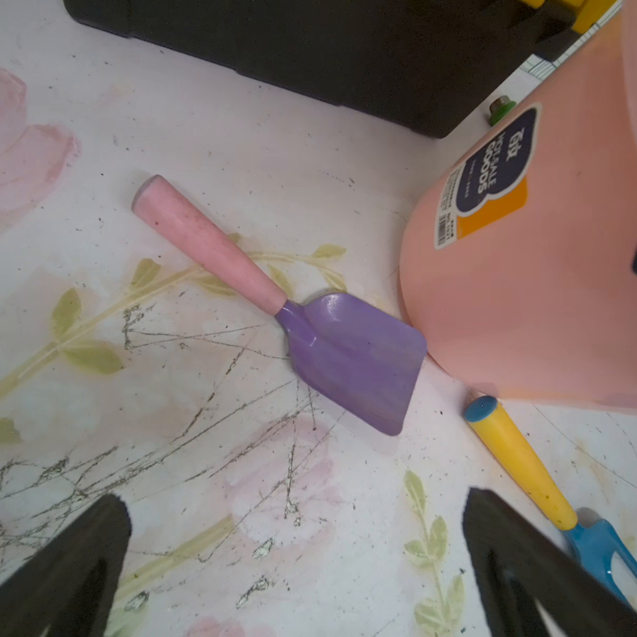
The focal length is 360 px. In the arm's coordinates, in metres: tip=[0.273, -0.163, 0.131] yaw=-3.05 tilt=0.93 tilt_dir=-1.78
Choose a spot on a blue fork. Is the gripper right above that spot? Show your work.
Blue fork: at (527, 463)
Spot straight below the gripper: (219, 493)
Error right in the image ~ 0.206 m
Error up in the image ~ 0.015 m
Image right, in the arm's axes = (cos(yaw), sin(yaw)) = (cos(-3.05), sin(-3.05)) = (-0.996, -0.091)
Image up, in the arm's axes = (-sin(yaw), cos(yaw)) = (0.091, -0.996)
Move = error right * image right + error up * image up = 0.206 * (-0.996, -0.091) + 0.015 * (0.091, -0.996) = (-0.204, -0.034) m
Target = tip + move = (0.273, -0.163) + (-0.204, -0.034) = (0.069, -0.197) m
Distance to move = sqrt((-0.204)**2 + (-0.034)**2) = 0.207 m
Lined up (within 0.02 m)? 0.207 >= 0.02, so no
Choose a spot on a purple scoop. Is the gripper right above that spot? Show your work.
Purple scoop: at (349, 359)
Spot straight below the gripper: (219, 493)
Error right in the image ~ 0.077 m
Error up in the image ~ 0.074 m
Image right, in the arm's axes = (cos(yaw), sin(yaw)) = (cos(-3.05), sin(-3.05)) = (-0.996, -0.091)
Image up, in the arm's axes = (-sin(yaw), cos(yaw)) = (0.091, -0.996)
Move = error right * image right + error up * image up = 0.077 * (-0.996, -0.091) + 0.074 * (0.091, -0.996) = (-0.070, -0.081) m
Target = tip + move = (0.273, -0.163) + (-0.070, -0.081) = (0.203, -0.244) m
Distance to move = sqrt((-0.070)**2 + (-0.081)**2) = 0.107 m
Lined up (within 0.02 m)? 0.107 >= 0.02, so no
